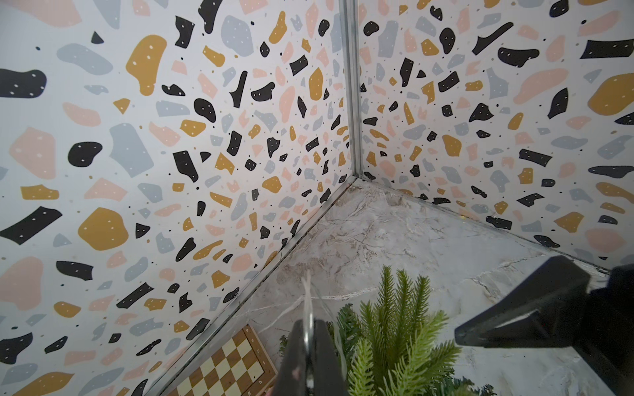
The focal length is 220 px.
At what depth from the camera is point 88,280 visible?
335mm

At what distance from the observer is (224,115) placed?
0.41m

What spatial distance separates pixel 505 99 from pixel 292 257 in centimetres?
58.2

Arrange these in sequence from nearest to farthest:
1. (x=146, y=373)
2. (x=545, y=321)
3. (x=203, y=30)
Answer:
1. (x=545, y=321)
2. (x=203, y=30)
3. (x=146, y=373)

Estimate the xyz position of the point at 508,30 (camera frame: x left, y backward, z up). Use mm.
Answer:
(-333, -381, 283)

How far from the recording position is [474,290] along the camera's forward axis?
486mm

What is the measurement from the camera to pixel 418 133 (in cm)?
58.8

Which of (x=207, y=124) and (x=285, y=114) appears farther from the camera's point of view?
(x=285, y=114)

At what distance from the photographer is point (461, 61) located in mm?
445

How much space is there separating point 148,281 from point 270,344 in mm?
275

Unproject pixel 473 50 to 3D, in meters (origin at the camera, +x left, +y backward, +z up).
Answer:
(-0.306, -0.424, 0.279)

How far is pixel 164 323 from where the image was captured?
45.8 cm

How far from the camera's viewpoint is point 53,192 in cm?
27.8

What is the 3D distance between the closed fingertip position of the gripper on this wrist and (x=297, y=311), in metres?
0.47

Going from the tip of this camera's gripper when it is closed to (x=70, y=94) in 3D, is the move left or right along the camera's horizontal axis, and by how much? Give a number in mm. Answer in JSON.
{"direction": "left", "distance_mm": 288}

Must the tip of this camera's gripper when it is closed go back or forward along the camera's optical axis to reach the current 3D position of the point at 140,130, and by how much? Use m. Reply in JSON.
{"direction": "forward", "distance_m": 0.230}

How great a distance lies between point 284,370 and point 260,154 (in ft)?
1.56

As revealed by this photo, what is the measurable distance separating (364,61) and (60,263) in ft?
2.24

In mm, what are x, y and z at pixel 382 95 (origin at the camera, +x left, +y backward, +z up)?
(-182, -589, 275)

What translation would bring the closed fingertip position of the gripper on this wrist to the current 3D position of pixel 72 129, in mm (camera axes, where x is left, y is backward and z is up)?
(297, -179, 140)

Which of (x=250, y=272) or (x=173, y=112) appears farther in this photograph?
(x=250, y=272)

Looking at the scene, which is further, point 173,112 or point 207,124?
point 207,124

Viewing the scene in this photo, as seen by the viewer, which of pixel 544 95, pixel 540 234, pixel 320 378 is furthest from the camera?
pixel 540 234

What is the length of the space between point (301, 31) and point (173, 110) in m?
0.31

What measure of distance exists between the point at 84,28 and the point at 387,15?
20.20 inches

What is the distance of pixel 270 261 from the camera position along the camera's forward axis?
64.3 centimetres

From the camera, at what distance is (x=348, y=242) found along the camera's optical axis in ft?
2.05
